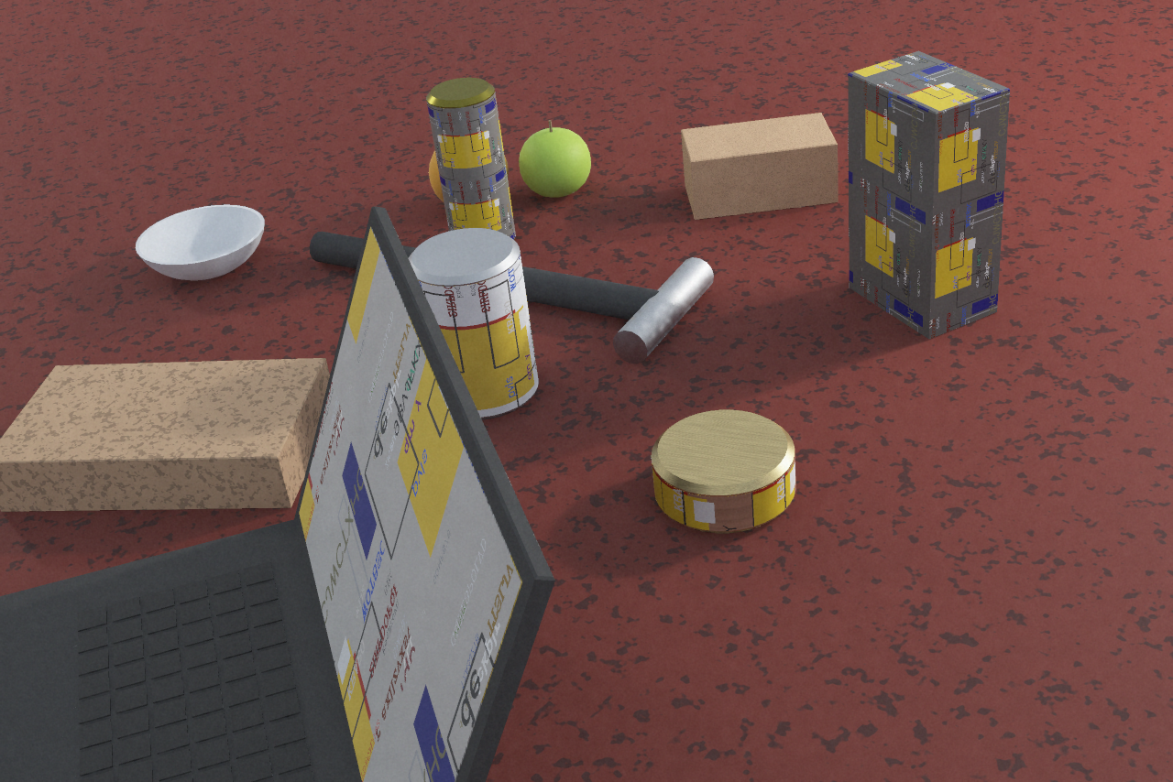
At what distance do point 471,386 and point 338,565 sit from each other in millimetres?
213

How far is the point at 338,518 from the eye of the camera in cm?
79.5

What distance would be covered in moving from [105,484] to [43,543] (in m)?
0.052

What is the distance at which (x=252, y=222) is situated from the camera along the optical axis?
122.8cm

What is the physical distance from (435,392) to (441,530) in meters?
0.067

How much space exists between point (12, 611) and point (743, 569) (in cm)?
42.0

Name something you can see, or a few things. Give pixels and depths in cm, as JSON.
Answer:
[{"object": "bowl", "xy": [202, 242], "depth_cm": 124.1}]

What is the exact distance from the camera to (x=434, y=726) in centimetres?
61.1

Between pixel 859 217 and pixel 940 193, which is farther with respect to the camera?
pixel 859 217

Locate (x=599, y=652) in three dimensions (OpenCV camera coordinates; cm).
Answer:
(0.7, 14.0, 78.6)

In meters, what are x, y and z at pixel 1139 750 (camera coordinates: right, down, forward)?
(0.261, 0.169, 0.693)

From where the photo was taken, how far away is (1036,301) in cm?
103.8

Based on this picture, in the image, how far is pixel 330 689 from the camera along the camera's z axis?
0.766 meters

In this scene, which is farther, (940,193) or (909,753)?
(940,193)

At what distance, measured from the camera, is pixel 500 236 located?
96.4 cm

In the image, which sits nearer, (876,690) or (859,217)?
(876,690)

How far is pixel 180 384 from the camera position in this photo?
38.78 inches

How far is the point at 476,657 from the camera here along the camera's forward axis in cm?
57.4
